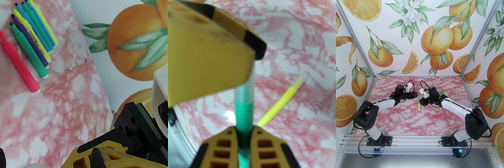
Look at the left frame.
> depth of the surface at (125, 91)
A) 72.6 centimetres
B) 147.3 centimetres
A)
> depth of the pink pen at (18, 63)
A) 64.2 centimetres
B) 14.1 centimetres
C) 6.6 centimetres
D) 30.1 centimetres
D)
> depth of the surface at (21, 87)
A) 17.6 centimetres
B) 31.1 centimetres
B)
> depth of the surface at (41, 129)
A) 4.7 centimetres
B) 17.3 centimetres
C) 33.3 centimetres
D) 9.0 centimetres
C)
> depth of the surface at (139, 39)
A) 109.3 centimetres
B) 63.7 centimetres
B)
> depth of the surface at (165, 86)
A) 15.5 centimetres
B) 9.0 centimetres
B)
